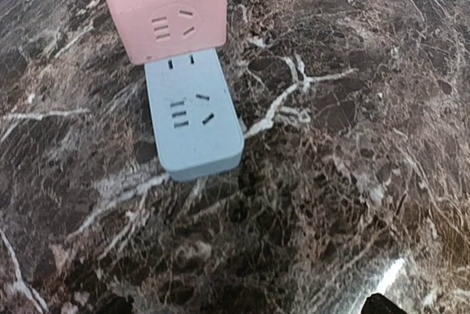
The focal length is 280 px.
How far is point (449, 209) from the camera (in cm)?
16.3
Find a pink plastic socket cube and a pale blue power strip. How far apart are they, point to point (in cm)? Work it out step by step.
Pink plastic socket cube: pixel (169, 11), depth ≈ 12.3 cm
Pale blue power strip: pixel (200, 141), depth ≈ 13.9 cm
Gap across the image ≈ 6.7 cm
Depth gap = 13.9 - 12.3 = 1.6 cm
Total distance = √(gap across the image² + depth gap²) = √(6.7² + 1.6²) = 6.9 cm
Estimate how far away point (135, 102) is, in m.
0.175
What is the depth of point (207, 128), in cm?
14.2
